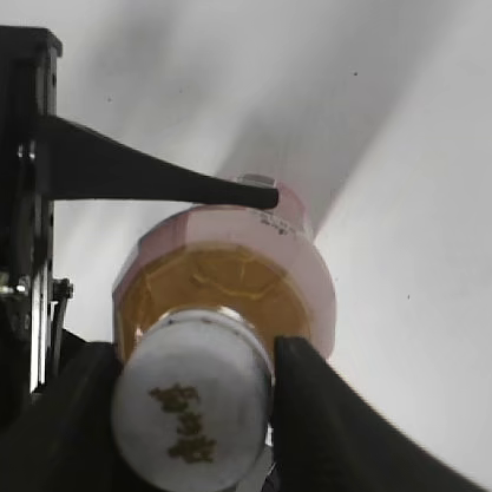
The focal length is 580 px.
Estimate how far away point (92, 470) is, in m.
0.098
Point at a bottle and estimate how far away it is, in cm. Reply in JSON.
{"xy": [223, 280], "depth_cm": 13.6}
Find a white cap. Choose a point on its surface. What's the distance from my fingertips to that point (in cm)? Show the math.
Where the fingertips would meet: pixel (195, 383), depth ≈ 12.1 cm
White cap: pixel (194, 386), depth ≈ 9.9 cm
Forward = object depth - fingertip depth = 9.9 - 12.1 = -2.2 cm
Right of the fingertips ≈ 0.0 cm
Down from the fingertips ≈ -0.4 cm
Straight-line distance = sqrt(forward^2 + right^2 + down^2) = sqrt((-2.2)^2 + 0.0^2 + (-0.4)^2) = 2.2 cm
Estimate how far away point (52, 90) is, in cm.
18.0
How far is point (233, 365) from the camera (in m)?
0.099
